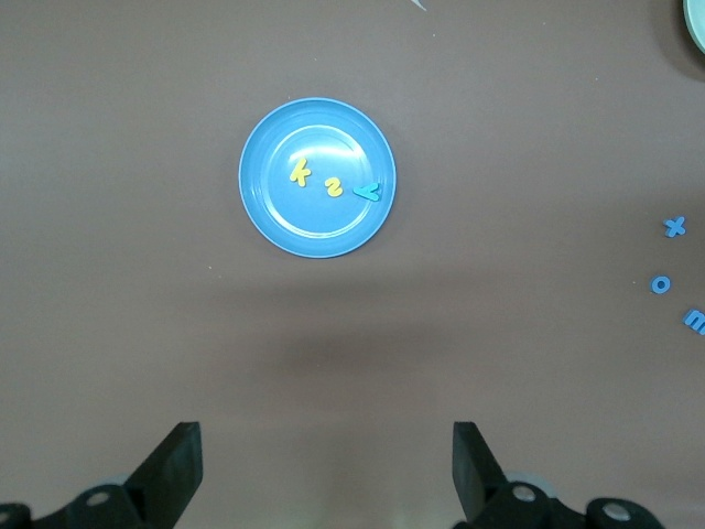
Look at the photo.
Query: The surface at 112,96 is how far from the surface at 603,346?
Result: Best guess: 74.5 centimetres.
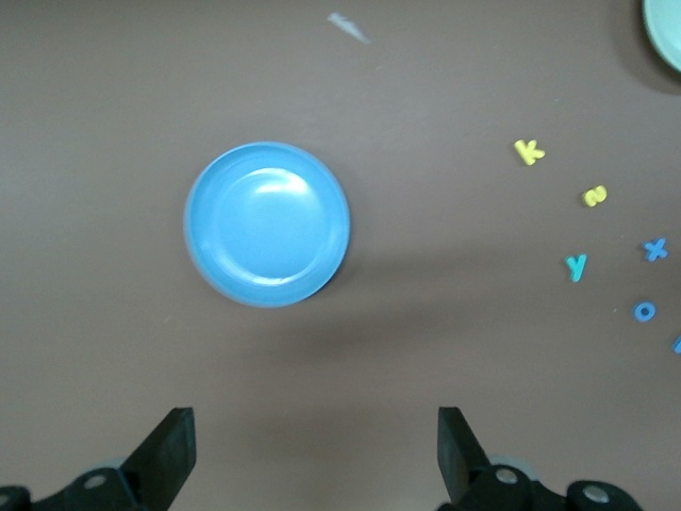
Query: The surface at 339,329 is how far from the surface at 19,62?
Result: Best guess: 51.1 centimetres.
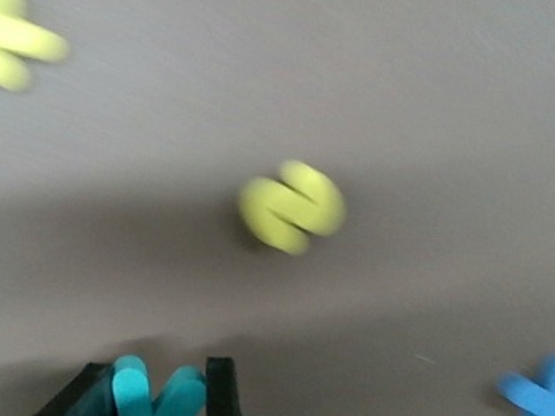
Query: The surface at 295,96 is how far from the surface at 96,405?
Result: Best guess: 10.4 centimetres.
